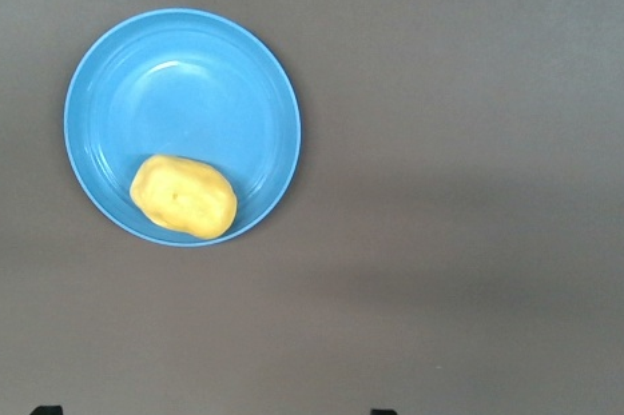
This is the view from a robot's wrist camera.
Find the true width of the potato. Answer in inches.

Around 2.3 inches

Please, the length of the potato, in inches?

Around 3.5 inches

